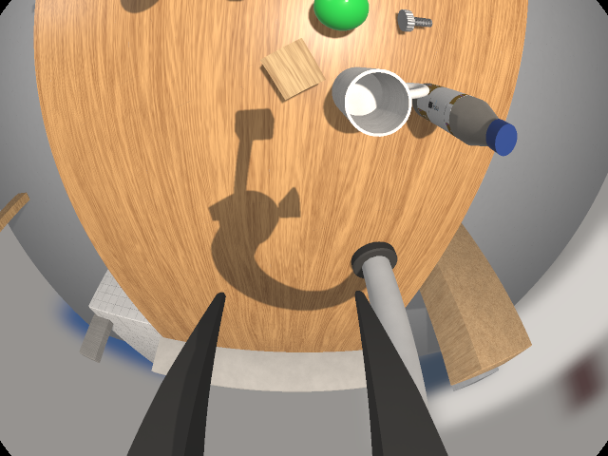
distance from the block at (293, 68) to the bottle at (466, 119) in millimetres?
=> approx. 174 millimeters
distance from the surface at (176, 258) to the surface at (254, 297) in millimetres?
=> approx. 199 millimeters
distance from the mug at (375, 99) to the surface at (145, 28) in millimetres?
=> approx. 313 millimeters
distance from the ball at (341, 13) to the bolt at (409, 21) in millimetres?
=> approx. 85 millimeters
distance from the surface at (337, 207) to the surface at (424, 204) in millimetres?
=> approx. 152 millimeters
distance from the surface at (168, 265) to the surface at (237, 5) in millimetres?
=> approx. 484 millimeters
